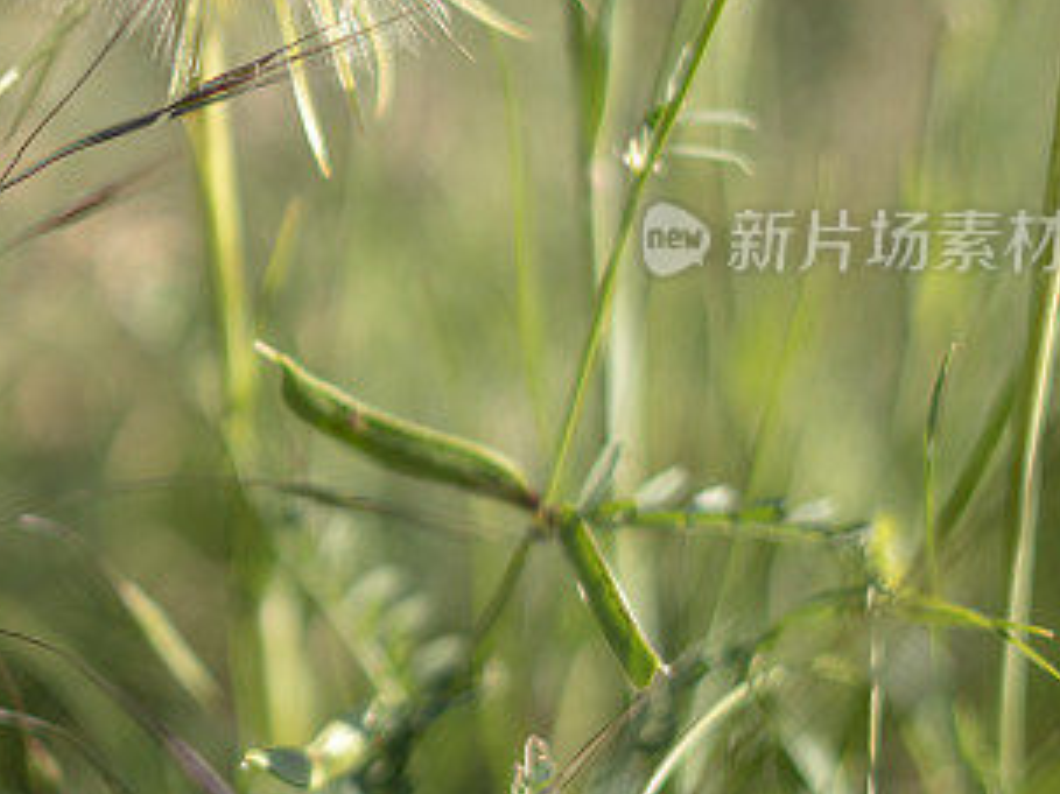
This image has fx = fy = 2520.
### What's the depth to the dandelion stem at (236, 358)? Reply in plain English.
Estimated at 0.243 meters.

